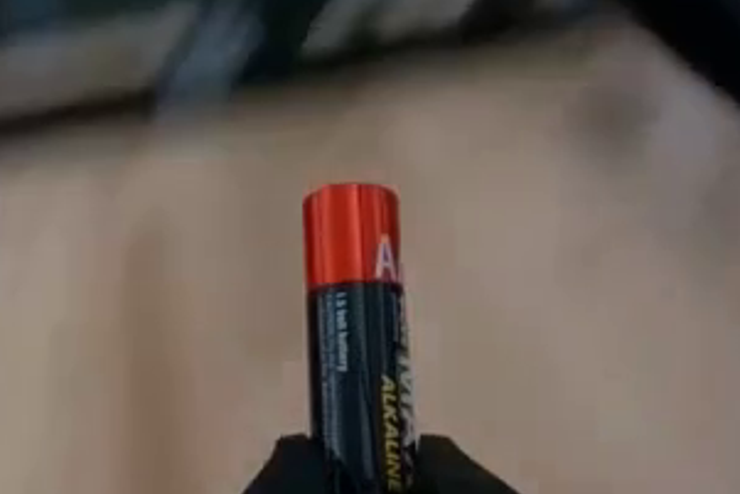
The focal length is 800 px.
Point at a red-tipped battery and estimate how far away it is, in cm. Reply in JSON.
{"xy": [362, 379], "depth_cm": 9.6}
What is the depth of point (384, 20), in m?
0.555
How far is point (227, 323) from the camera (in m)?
0.357
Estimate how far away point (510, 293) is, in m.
0.343
